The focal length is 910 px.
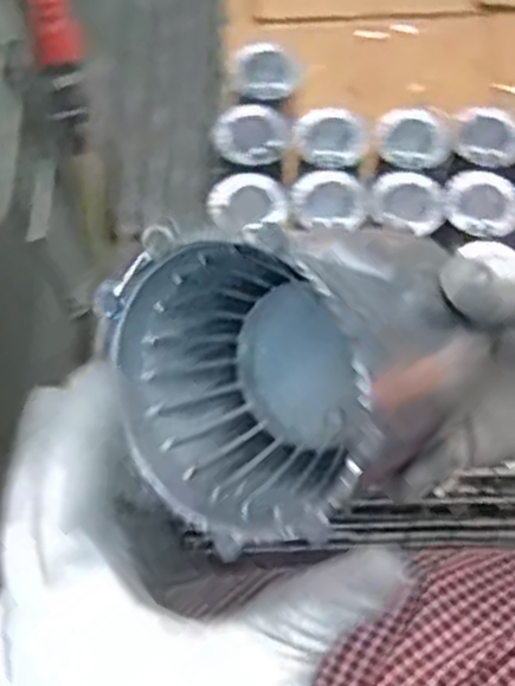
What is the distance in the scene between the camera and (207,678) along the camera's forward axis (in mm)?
255

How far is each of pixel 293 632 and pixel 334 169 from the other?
909mm

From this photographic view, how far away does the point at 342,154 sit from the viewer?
44.14 inches

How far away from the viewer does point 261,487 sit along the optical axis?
0.300 metres

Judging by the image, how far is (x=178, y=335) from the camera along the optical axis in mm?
310

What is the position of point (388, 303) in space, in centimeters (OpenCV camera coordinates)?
(4.0, -1.2, 27.8)

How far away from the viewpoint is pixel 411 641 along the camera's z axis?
1.574 ft

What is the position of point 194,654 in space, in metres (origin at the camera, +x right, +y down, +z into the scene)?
(-0.018, 0.088, 0.256)

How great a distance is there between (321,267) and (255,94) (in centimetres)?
93.3

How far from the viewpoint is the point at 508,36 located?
1.270m

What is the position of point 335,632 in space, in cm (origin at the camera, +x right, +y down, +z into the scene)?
(2.2, 8.2, 25.2)

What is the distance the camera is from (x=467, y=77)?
1286mm

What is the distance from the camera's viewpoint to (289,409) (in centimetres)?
33.1

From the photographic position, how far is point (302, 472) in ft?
0.982
